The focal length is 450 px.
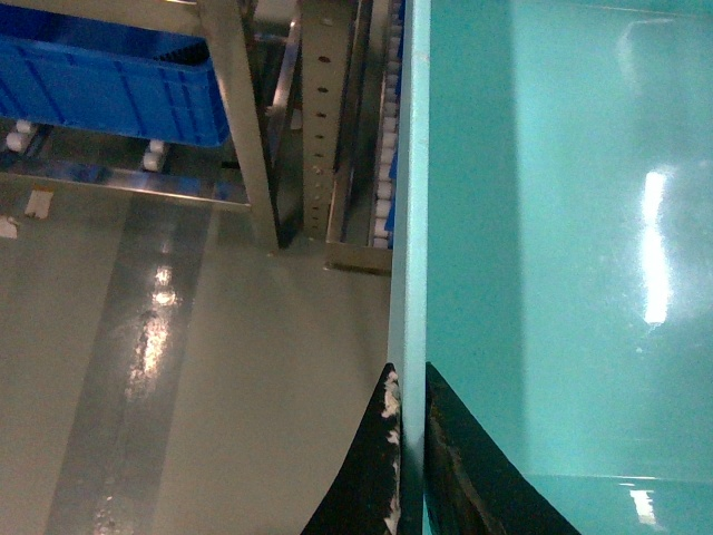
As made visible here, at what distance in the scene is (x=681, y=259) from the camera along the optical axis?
0.201 meters

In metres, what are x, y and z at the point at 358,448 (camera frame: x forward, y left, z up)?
(0.071, 0.001, -0.027)

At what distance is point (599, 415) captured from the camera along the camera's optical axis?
184mm

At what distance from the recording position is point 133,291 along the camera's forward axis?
936 millimetres

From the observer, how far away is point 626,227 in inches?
7.95

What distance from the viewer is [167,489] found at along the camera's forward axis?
826 millimetres

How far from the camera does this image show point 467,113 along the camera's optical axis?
0.203 m

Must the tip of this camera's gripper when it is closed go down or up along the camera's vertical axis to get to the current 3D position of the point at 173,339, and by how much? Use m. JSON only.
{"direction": "down", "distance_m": 0.102}

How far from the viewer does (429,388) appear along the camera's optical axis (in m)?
0.084

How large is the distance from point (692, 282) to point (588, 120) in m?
0.087

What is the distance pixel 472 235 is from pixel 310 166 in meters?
0.612

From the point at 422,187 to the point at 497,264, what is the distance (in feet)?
0.375

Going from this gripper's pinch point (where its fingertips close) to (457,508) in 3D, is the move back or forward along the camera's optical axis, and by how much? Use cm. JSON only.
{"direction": "back", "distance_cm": 2.9}

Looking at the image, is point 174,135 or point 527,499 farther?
point 174,135

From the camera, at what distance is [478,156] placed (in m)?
0.200

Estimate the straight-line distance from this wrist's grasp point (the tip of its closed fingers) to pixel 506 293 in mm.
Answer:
103

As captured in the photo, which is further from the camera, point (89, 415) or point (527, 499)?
point (89, 415)

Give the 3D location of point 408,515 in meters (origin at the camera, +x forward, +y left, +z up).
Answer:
(0.079, -0.007, -0.042)

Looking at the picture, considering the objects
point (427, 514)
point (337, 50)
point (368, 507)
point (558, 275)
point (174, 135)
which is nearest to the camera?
point (368, 507)

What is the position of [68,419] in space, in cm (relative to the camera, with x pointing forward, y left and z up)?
(87.1, 57.6, -27.6)

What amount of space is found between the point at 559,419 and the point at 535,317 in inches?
1.66

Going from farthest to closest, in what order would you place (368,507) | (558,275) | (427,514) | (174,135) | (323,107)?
(174,135), (323,107), (558,275), (427,514), (368,507)

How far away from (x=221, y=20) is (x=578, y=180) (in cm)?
37.6

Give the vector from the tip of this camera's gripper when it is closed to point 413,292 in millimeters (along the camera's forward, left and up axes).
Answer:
(-9, -1, 20)

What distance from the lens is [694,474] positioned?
191 mm

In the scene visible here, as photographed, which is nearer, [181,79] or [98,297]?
[181,79]

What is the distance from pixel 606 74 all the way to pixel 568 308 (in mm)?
119
